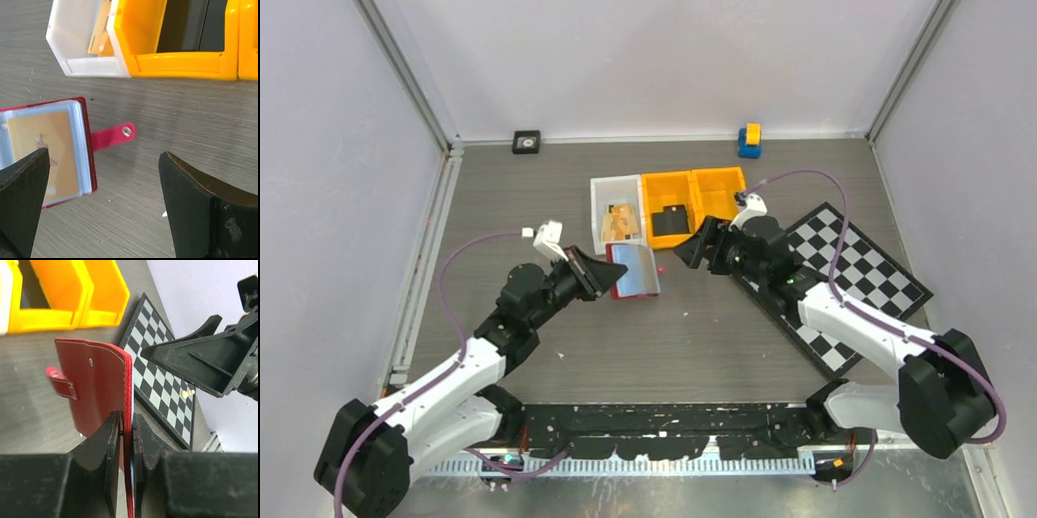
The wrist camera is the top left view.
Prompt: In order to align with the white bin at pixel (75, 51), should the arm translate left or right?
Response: left

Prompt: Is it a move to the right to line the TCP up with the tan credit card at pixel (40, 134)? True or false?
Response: False.

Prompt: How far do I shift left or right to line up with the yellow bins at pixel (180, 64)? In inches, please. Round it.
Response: right by 3

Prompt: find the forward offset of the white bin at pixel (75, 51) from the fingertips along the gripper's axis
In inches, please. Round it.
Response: 9

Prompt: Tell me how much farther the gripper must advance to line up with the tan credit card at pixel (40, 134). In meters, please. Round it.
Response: 0.05

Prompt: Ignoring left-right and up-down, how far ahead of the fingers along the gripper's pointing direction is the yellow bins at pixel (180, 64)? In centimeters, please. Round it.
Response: 12

